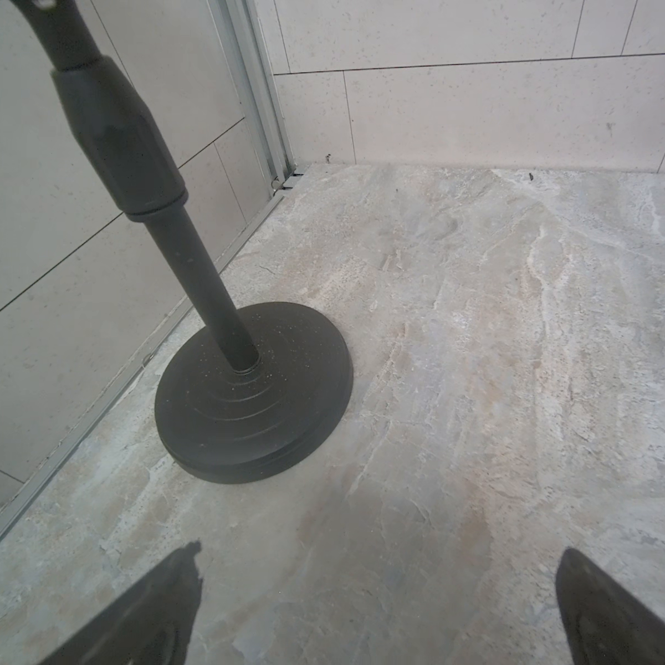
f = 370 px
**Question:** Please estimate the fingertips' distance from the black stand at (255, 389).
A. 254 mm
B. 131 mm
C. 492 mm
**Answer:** B. 131 mm

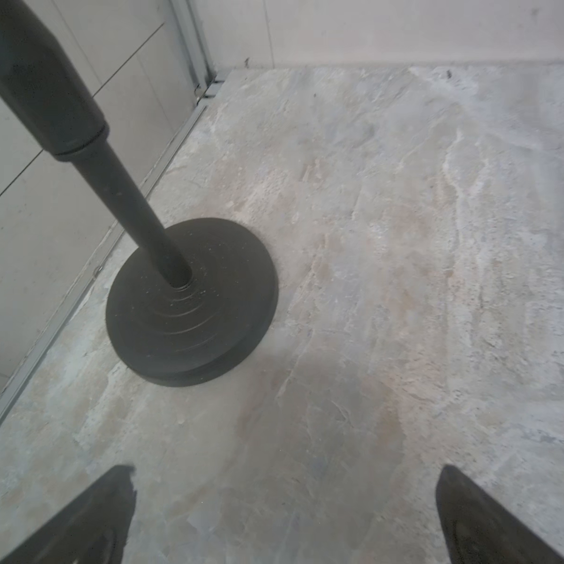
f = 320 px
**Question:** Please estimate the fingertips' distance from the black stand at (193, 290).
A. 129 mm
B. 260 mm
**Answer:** A. 129 mm

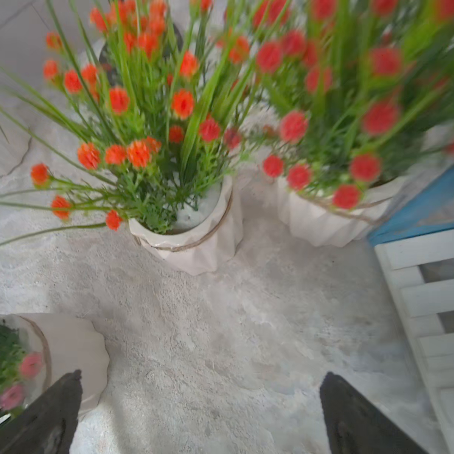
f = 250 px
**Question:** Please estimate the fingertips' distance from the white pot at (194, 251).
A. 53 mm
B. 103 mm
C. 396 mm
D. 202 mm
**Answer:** B. 103 mm

